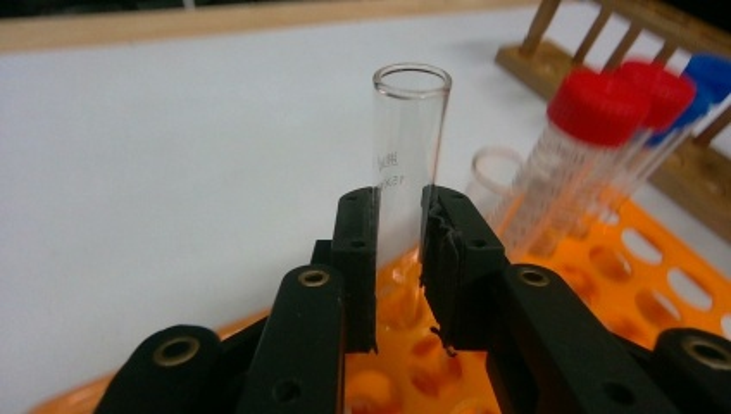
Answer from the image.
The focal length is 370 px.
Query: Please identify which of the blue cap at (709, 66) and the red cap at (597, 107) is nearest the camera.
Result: The red cap.
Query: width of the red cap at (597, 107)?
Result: Approximately 2 cm.
